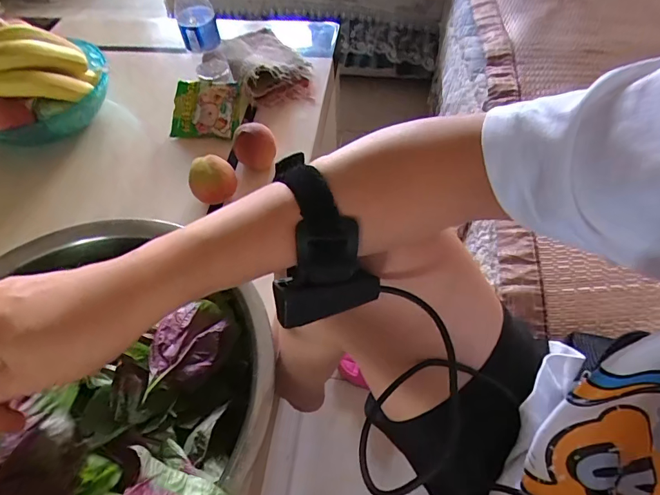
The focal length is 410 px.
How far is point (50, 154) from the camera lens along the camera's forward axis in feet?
2.420

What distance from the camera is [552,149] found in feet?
0.722

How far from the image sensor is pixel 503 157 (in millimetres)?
241

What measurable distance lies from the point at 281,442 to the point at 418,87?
48.99 inches

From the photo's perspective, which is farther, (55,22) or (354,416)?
(55,22)

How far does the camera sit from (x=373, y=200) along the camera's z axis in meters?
0.243

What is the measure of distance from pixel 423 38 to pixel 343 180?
1190 mm

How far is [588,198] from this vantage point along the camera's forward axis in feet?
0.712

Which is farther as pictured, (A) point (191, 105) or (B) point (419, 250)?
(A) point (191, 105)

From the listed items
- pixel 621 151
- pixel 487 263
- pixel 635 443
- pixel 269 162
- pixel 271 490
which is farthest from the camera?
pixel 271 490

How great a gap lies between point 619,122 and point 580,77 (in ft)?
2.079

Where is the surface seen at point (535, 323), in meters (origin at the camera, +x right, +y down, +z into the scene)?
(0.262, 0.096, 0.524)

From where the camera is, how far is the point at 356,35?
1.288 metres

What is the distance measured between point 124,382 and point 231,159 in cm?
40.6

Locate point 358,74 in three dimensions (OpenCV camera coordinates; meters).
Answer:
(0.096, -0.595, 1.416)

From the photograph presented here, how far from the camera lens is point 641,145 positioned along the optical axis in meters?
0.196

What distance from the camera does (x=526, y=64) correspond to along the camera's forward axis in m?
0.742

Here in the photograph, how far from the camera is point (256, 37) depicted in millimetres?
902

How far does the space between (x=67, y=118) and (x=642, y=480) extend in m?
0.892

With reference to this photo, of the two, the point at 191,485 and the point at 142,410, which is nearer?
the point at 191,485

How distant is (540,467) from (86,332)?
29.5 centimetres

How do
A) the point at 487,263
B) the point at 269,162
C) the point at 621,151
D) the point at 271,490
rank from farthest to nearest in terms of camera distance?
1. the point at 271,490
2. the point at 269,162
3. the point at 487,263
4. the point at 621,151

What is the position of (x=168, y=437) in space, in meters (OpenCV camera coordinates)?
(-0.148, 0.174, 0.377)
